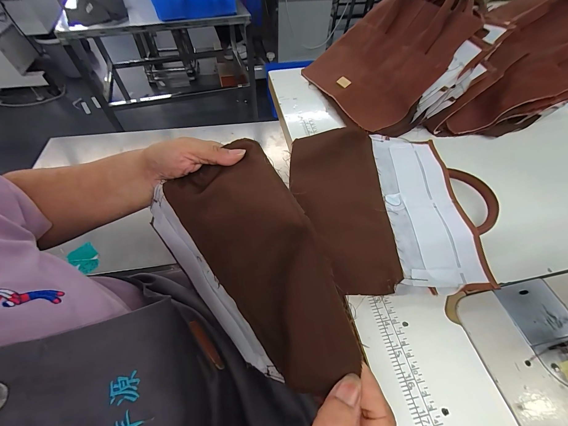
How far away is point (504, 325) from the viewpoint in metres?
0.248

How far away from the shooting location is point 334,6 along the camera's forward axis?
6.941 feet

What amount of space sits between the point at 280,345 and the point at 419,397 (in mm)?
127

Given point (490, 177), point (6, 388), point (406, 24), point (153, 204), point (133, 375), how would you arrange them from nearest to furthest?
point (6, 388) → point (133, 375) → point (153, 204) → point (490, 177) → point (406, 24)

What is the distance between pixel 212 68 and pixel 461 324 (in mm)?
2262

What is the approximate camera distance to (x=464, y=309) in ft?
0.843

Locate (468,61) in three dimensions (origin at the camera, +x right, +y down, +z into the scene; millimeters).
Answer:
(270, -222, 358)

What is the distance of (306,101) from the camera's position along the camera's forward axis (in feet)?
1.595

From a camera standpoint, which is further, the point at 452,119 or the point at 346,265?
the point at 452,119

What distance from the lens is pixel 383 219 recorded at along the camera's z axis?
0.304m

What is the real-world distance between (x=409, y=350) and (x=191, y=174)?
28.3cm

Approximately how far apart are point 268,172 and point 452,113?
350mm

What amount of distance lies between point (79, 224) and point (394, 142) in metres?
0.452

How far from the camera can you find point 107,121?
1735mm

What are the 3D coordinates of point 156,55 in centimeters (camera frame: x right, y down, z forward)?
(-103.8, -128.7, 199.3)

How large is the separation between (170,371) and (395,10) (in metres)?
0.631

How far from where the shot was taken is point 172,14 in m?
1.264

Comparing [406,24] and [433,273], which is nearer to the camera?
[433,273]

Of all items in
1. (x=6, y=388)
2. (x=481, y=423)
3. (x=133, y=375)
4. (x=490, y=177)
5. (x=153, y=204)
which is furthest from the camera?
(x=490, y=177)

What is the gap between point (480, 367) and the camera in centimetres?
22.6

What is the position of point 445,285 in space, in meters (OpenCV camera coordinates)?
(0.172, 0.077, 0.260)

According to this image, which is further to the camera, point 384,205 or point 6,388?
point 384,205

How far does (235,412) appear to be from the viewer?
0.919 ft
